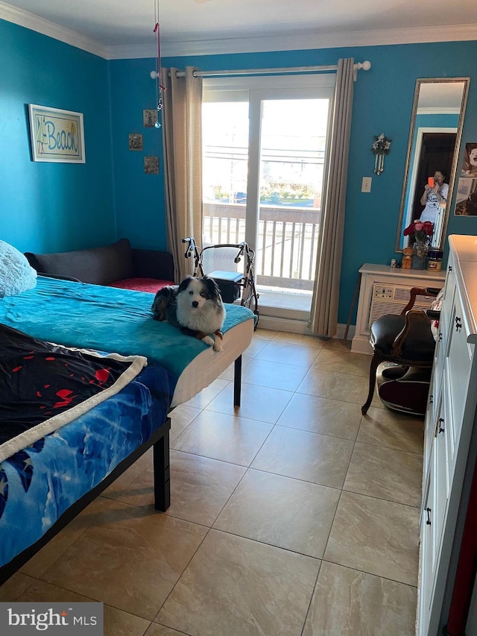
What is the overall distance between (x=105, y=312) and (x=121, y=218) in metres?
2.52

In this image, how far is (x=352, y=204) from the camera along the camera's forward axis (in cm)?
412

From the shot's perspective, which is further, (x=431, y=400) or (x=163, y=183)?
(x=163, y=183)

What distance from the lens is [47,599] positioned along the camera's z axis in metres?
1.61

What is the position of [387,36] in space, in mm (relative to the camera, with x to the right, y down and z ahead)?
(1182, -2233, 3662)

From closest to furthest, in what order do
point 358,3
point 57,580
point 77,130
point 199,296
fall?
point 57,580 < point 199,296 < point 358,3 < point 77,130

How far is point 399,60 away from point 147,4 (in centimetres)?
199

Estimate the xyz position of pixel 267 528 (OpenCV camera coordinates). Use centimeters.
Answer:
(12, 91, 200)

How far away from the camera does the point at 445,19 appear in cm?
338

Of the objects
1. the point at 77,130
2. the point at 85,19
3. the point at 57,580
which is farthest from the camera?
the point at 77,130

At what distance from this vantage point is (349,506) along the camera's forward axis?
2.14 m

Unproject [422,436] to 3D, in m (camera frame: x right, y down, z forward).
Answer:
(1.10, 0.71, 2.77)

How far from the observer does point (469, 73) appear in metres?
3.57

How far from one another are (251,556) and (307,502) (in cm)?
43

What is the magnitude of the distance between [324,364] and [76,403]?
8.28ft

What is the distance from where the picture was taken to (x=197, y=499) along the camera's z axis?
2.16 m

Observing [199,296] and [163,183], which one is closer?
[199,296]

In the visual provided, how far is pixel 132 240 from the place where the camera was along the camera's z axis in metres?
4.96

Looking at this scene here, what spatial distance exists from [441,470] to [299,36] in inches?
147

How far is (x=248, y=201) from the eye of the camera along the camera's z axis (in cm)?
452

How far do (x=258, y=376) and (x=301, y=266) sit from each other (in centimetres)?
180

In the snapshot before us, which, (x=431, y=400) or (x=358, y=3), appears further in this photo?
(x=358, y=3)

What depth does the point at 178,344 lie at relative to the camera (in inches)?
87.0
